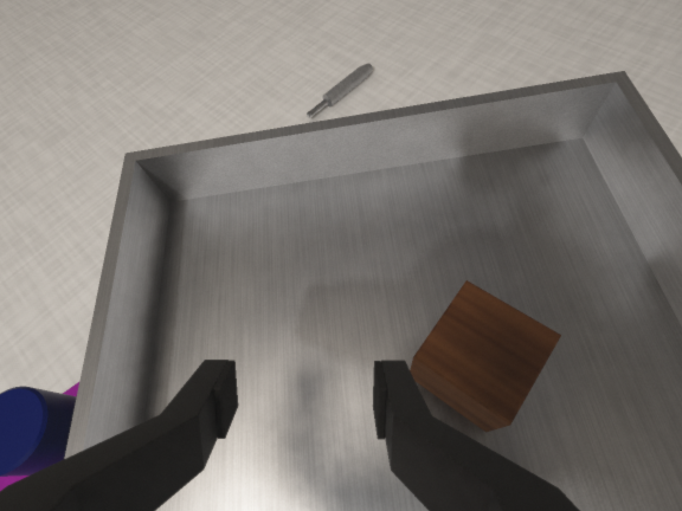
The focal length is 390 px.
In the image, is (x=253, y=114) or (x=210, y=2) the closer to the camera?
(x=253, y=114)

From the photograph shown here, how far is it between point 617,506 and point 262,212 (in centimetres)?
20.9

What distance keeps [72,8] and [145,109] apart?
18.0cm

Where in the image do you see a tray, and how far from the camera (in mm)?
(371, 279), 200 mm

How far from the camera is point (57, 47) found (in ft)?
1.114

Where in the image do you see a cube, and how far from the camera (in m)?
(483, 357), 0.139 m

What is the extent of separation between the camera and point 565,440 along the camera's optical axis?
0.516 ft

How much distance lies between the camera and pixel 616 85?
195 mm

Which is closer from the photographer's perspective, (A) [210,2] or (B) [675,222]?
(B) [675,222]

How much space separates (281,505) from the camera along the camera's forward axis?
0.157 m

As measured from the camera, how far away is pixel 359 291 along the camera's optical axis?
198 mm

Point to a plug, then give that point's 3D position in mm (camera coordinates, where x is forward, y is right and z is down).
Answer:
[342, 88], at (264, 1, -112)

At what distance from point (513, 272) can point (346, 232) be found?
88mm

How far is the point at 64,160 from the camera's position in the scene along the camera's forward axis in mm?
273

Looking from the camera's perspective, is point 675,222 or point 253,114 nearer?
point 675,222

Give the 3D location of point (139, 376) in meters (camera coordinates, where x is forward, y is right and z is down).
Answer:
(0.180, -0.095, 0.057)

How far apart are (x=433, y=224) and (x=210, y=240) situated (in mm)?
126

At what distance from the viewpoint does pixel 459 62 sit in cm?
27.5

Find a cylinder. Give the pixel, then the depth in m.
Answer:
[20, 432], 0.140 m

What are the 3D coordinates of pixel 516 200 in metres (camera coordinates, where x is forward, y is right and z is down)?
(0.213, 0.095, -0.030)

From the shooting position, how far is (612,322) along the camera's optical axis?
0.177 metres
